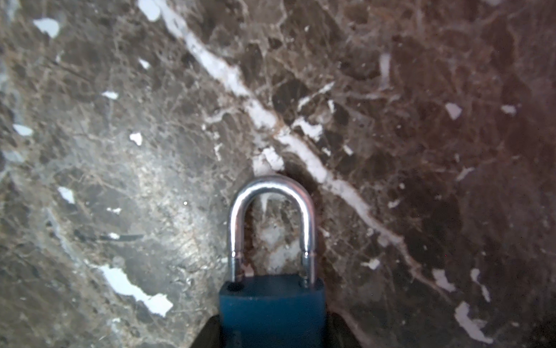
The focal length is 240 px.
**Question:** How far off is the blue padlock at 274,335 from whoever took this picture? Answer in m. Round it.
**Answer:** The depth is 0.08 m.

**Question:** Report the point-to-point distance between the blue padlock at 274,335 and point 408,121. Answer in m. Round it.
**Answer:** I'd say 0.08 m.

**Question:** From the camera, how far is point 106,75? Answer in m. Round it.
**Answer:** Roughly 0.09 m from the viewpoint.

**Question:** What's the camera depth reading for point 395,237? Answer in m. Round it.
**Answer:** Maybe 0.09 m.

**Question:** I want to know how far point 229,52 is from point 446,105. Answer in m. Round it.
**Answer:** It's about 0.08 m.

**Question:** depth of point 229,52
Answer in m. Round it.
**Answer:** The depth is 0.09 m.

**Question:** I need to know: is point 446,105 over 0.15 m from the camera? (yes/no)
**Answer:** no

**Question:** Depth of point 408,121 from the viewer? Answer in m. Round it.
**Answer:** The depth is 0.09 m.

